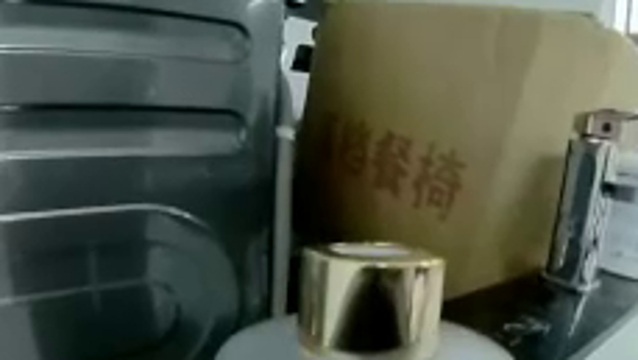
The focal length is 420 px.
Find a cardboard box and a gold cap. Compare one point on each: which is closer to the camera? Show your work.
Cardboard box: pixel (438, 110), depth ≈ 51.7 cm
Gold cap: pixel (371, 297), depth ≈ 7.0 cm
Depths: 7.0 < 51.7
Closer to the camera: gold cap
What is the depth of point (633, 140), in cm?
42.0
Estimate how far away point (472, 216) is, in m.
0.51
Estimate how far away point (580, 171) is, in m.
0.37
